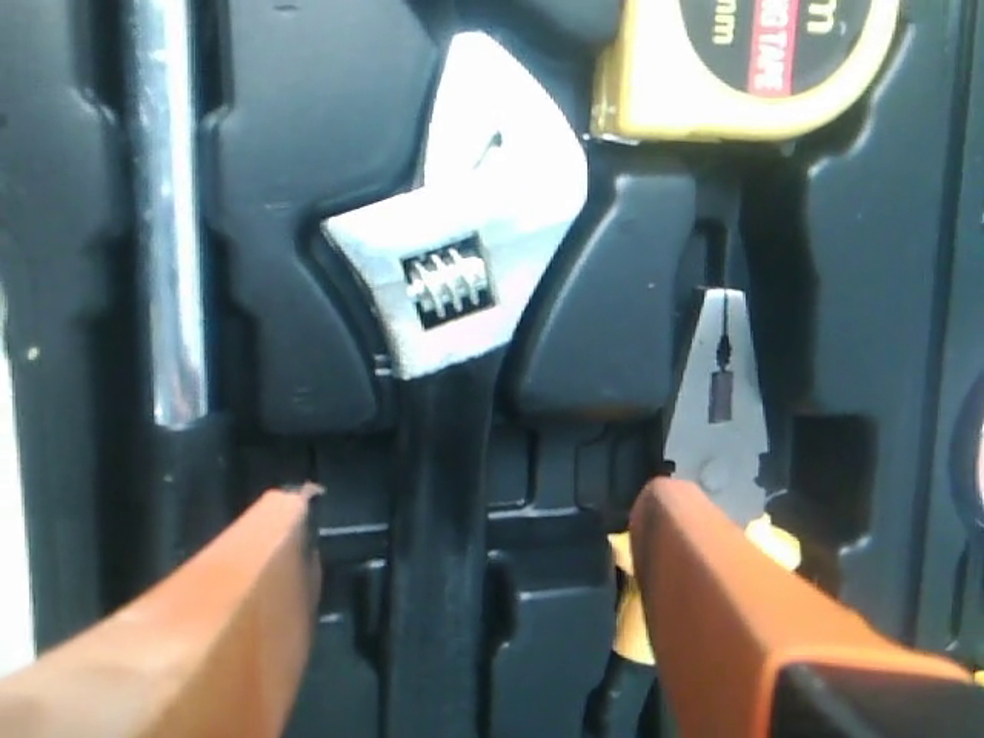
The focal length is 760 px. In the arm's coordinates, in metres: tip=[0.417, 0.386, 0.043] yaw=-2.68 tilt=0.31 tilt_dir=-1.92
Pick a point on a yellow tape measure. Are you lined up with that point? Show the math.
Yellow tape measure: pixel (695, 69)
Spot straight below the gripper: (451, 478)
Gap right in the image ≈ 0.045 m
Gap up in the image ≈ 0.078 m
Image right, in the arm's axes = (cos(yaw), sin(yaw)) = (cos(-2.68), sin(-2.68)) = (-0.895, -0.445)
Image up, in the arm's axes = (-sin(yaw), cos(yaw)) = (0.445, -0.895)
Move = gap right × image right + gap up × image up = 0.045 × (-0.895, -0.445) + 0.078 × (0.445, -0.895) = (-0.006, -0.090) m
New position = tip + move = (0.417, 0.386) + (-0.006, -0.090) = (0.411, 0.296) m
Length of the move = √((-0.006)² + (-0.090)²) = 0.090 m
Lined up (within 0.02 m)? 0.090 ≥ 0.02, so no
